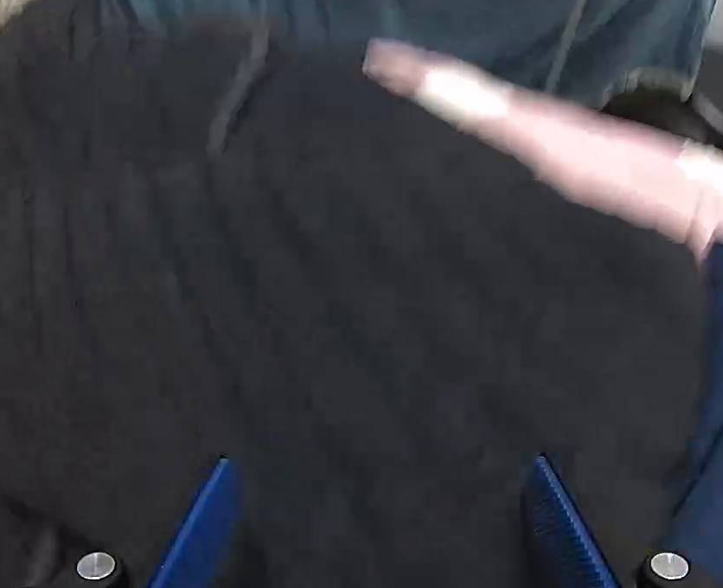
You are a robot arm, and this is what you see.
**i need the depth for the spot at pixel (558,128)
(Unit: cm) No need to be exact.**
31

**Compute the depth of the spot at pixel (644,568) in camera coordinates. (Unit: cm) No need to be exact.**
7

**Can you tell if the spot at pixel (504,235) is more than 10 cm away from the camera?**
Yes.

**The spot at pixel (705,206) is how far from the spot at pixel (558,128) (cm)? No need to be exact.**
10

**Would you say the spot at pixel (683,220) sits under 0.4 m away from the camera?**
Yes.

